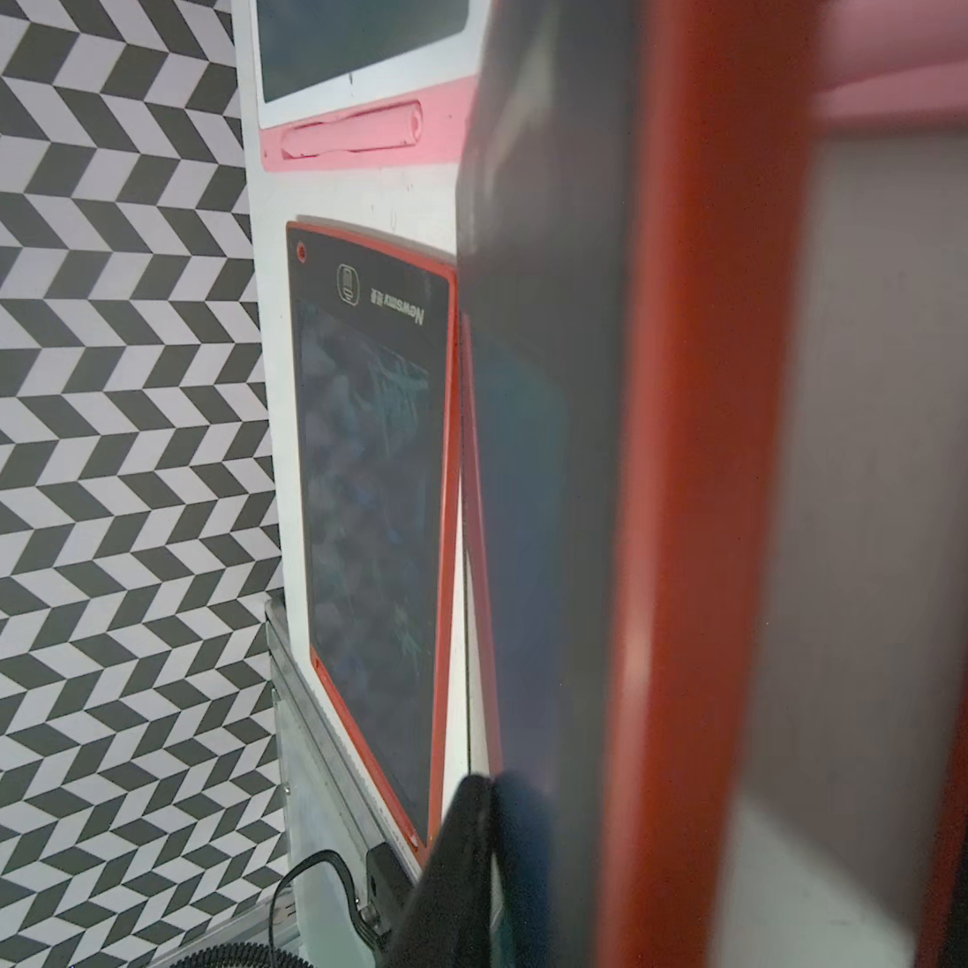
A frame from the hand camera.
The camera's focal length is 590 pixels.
Prompt: camera to the tablet at <369, 293> distance pls
[1] 19.4 cm
[2] 40.3 cm
Response: [1]

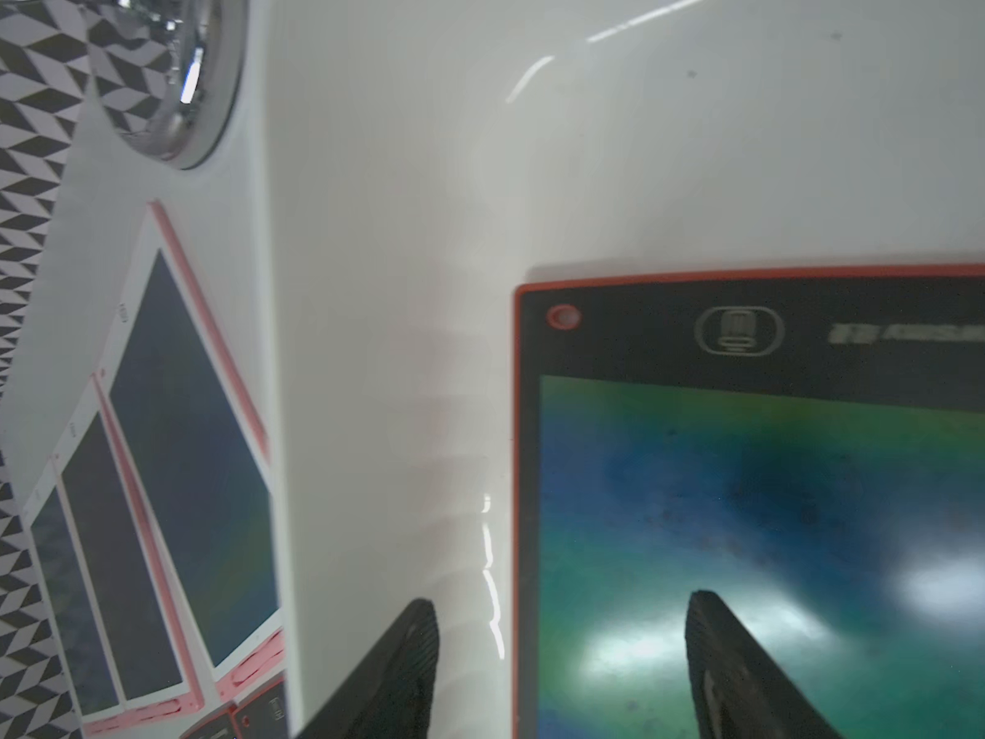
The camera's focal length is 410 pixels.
Prompt: camera to the tablet at <183, 417> distance pls
[1] 26.9 cm
[2] 44.9 cm
[3] 125.3 cm
[4] 75.0 cm
Response: [1]

